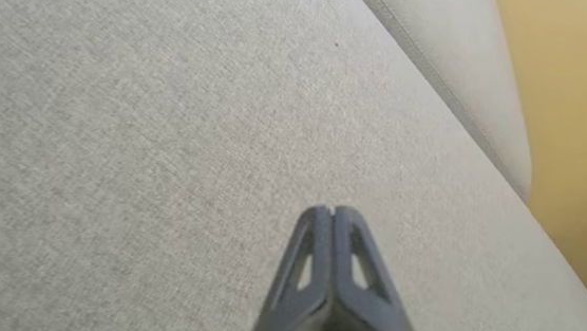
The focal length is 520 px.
**Estimate the distance between the camera and the point at <4, 226>.**
about 15.1 cm

**From where the camera is, is the point at <195, 51> the more distant one compared to the point at <354, 328>? True or false?**
true

**Taking 8 cm as the threshold, is the point at <106, 145> beyond it from the camera? True or false?**
true

**Range to the point at <216, 218>?**
about 20.4 cm

**What's the distance between the point at <216, 218> and the point at <106, 145>?**
about 5.0 cm

